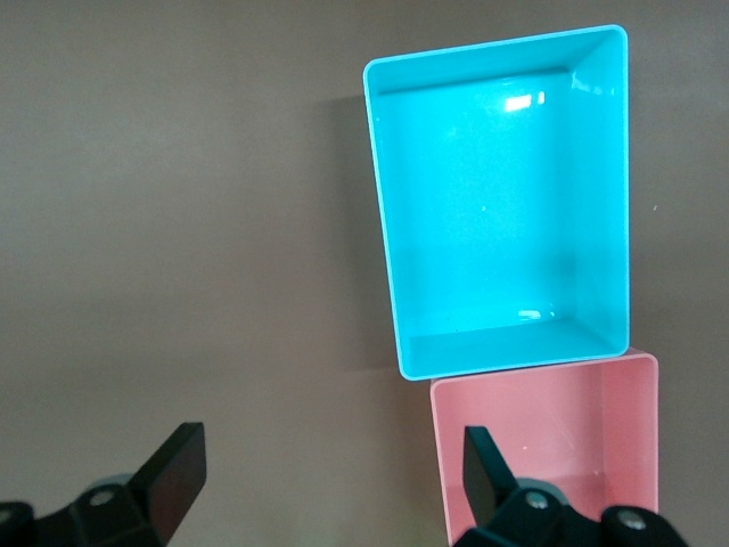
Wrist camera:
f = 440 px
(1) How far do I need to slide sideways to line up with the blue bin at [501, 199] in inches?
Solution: Right by 6.9 inches
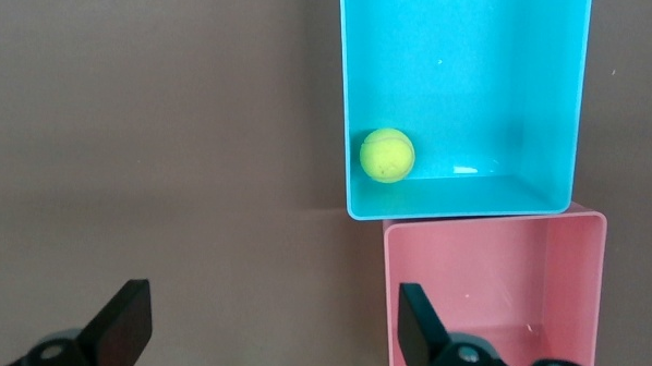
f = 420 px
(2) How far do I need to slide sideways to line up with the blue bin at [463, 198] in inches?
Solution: Right by 7.9 inches
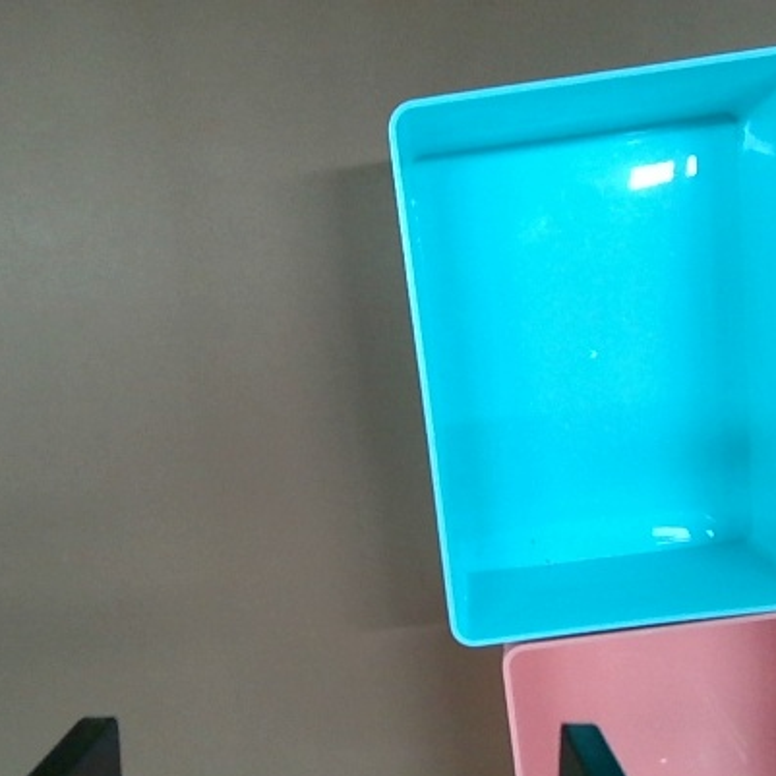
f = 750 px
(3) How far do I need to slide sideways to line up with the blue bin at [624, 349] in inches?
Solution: Right by 6.9 inches
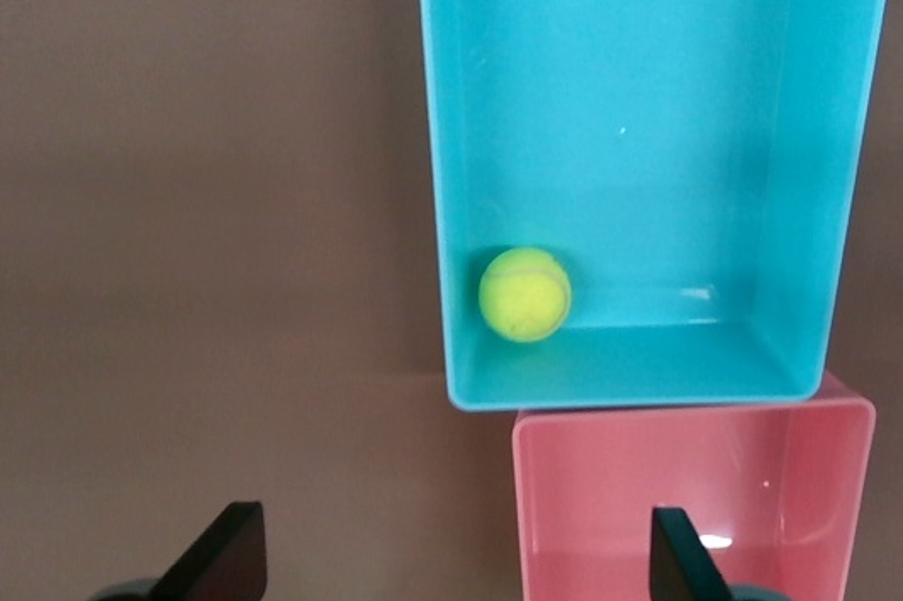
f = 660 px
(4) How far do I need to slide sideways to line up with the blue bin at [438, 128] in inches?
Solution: Left by 0.9 inches
